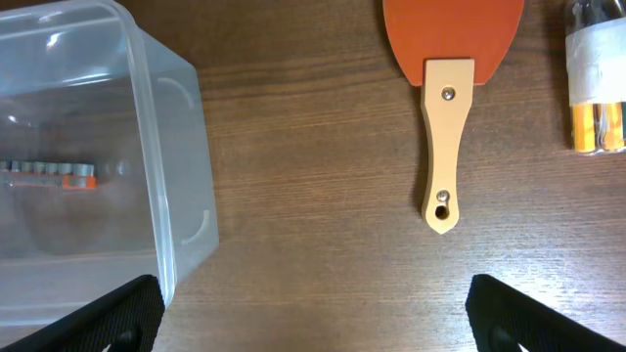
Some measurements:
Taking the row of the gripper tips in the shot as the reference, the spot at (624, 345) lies below it.
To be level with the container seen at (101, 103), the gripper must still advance 0.22m.
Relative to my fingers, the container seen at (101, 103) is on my left.
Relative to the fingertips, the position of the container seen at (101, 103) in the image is higher.
